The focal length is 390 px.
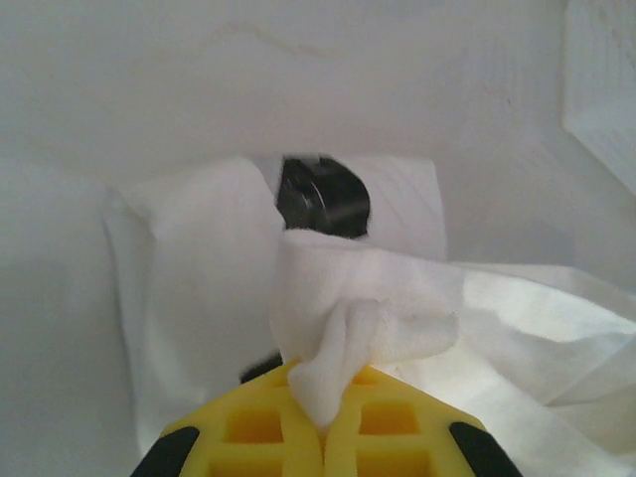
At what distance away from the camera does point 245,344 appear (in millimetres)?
191

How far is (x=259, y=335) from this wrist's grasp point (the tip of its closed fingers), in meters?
0.107

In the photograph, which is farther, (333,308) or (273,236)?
(273,236)

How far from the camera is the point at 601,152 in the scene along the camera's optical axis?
0.476m

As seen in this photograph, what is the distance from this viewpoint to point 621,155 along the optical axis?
46.9cm

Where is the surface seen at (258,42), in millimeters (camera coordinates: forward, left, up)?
(219, 34, 110)

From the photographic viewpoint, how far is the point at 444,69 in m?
0.326

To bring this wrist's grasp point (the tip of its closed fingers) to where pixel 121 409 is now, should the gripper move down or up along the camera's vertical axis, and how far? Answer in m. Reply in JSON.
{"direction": "down", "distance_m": 0.036}

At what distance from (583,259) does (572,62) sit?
0.795ft

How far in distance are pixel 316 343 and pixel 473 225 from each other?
0.281 metres

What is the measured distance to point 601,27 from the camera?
1.745 ft

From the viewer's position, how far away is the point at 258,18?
22.0 cm

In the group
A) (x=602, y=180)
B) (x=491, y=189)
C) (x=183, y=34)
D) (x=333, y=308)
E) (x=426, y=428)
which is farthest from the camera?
(x=602, y=180)

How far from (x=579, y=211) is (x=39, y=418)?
539mm

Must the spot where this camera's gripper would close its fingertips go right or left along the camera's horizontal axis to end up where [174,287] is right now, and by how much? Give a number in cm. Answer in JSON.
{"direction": "left", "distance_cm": 6.7}

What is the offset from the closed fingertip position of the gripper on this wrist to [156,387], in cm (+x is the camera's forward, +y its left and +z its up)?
(7.4, 7.2, -3.0)

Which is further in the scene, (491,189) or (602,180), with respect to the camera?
(602,180)

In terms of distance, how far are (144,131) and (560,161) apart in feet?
1.485

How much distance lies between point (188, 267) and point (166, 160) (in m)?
0.051

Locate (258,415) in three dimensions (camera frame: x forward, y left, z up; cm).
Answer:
(7.2, 1.1, -3.3)

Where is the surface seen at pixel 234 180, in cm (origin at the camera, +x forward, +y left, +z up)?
(19.7, 4.3, 2.9)

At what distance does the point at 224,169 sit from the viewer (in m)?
0.196

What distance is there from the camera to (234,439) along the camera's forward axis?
0.065m

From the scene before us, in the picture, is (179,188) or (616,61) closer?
(179,188)

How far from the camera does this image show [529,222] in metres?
0.389

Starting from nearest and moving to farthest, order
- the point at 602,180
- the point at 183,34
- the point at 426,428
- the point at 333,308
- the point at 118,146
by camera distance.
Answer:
the point at 426,428, the point at 333,308, the point at 118,146, the point at 183,34, the point at 602,180

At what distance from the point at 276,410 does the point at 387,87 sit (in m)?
0.257
